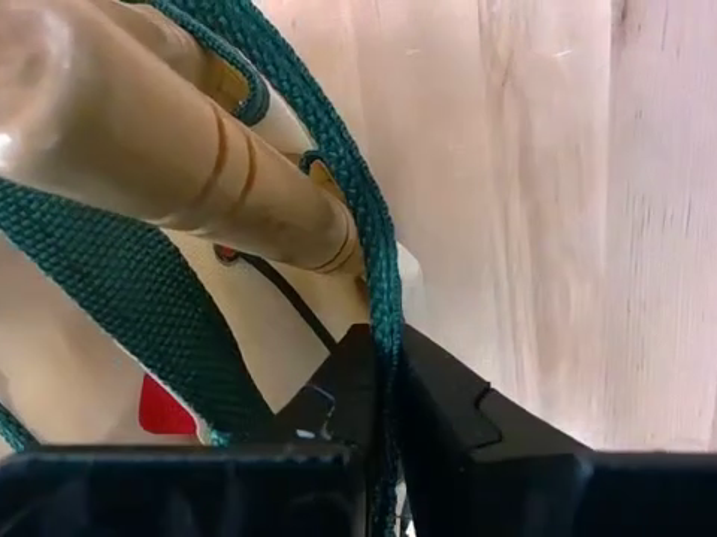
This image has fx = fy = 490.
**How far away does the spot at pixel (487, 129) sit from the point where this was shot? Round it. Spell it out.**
Eight inches.

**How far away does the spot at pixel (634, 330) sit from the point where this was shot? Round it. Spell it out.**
Eight inches.

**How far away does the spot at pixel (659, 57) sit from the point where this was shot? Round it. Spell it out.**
Seven inches.

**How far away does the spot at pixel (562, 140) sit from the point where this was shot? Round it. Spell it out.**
Seven inches.

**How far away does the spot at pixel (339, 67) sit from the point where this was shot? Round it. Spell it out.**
Eight inches.

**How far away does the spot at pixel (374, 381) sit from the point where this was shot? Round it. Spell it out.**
Three inches.

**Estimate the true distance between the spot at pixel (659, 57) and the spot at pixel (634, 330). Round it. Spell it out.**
Four inches.

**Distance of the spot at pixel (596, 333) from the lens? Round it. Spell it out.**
Eight inches.

